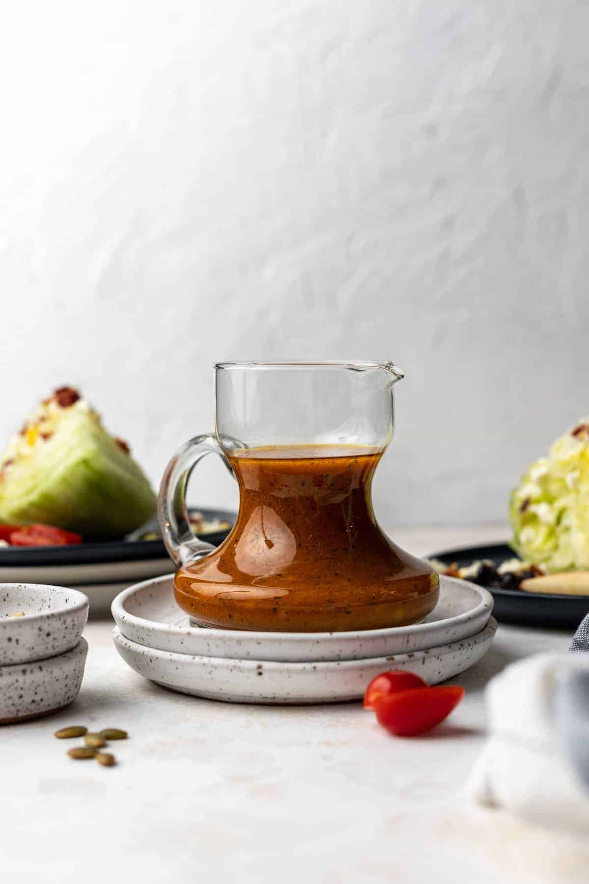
the pitcher handle at (x=176, y=500) end-to-end length = 49 millimeters
the pitcher handle at (x=176, y=500) width = 29 millimeters
estimated depth of the white speckled plate at (x=293, y=676) = 516 millimeters
